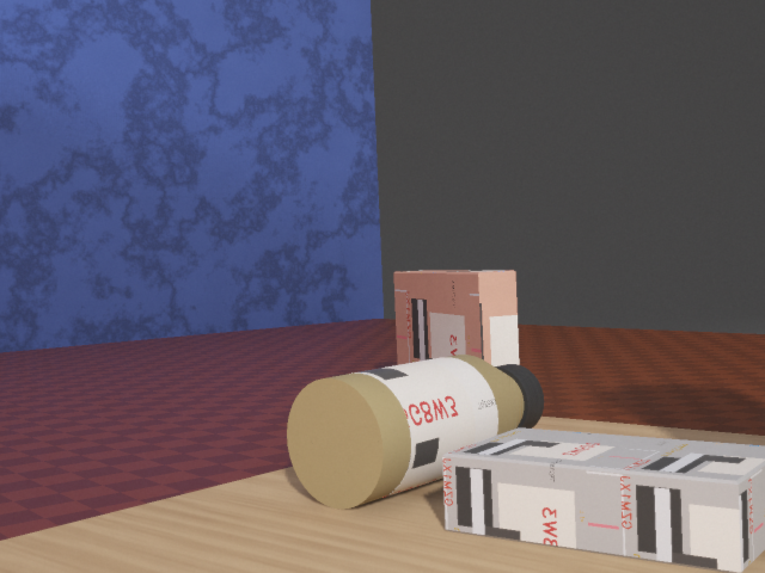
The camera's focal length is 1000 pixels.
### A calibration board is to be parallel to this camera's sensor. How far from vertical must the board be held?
2 degrees

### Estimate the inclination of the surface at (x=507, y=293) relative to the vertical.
0 degrees

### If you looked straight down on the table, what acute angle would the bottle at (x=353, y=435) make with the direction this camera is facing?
40 degrees

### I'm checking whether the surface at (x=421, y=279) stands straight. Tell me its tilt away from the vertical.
1 degree

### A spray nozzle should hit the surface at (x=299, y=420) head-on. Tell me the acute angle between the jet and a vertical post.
90 degrees

